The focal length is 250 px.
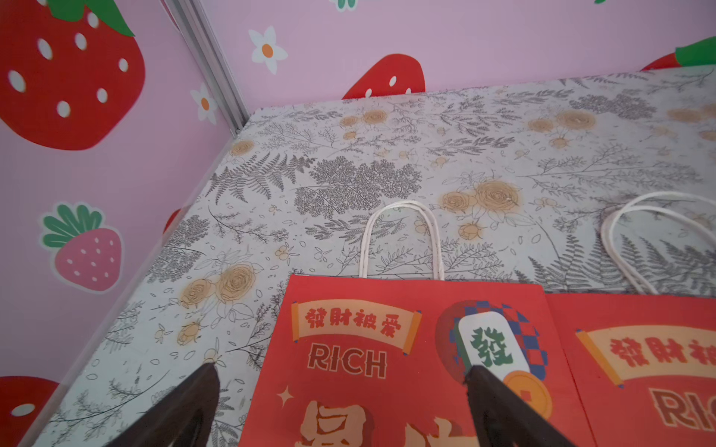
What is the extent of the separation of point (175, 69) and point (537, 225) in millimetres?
517

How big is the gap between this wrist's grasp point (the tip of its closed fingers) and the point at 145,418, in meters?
0.061

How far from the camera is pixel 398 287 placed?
20.8cm

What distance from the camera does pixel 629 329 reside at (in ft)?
0.537

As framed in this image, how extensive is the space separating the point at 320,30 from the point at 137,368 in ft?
1.433

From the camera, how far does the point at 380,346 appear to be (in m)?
0.184

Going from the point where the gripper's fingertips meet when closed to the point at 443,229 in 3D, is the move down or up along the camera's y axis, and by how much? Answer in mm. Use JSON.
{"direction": "up", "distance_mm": 53}

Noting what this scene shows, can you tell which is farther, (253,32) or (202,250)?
(253,32)

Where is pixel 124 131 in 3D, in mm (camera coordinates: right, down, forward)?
(-280, -118, 312)

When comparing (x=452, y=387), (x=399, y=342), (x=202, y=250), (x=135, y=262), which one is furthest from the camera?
(x=135, y=262)

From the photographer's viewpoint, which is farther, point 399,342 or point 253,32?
point 253,32

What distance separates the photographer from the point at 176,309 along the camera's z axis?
23.9cm

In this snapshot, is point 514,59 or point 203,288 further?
point 514,59

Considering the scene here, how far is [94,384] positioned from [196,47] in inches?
16.94

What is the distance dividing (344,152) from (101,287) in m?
0.324

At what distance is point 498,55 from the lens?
364 millimetres

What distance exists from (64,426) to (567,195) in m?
0.466

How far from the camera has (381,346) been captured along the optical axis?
0.185 metres

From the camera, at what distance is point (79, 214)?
26.8cm

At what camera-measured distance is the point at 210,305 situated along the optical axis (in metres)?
0.234

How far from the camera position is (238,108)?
1.511ft

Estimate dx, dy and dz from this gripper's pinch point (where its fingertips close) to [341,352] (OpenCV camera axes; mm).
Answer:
(-6, 34, 92)

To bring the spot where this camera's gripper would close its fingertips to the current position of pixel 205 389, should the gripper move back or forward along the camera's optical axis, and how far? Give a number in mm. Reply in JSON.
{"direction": "back", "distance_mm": 22}

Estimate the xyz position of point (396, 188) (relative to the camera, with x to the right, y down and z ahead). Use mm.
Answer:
(53, -46, 283)

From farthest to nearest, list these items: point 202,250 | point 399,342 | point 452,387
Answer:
1. point 202,250
2. point 399,342
3. point 452,387

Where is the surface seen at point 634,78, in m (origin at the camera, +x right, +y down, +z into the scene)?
(0.375, -0.189, 0.330)

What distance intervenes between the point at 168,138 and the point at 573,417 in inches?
20.20
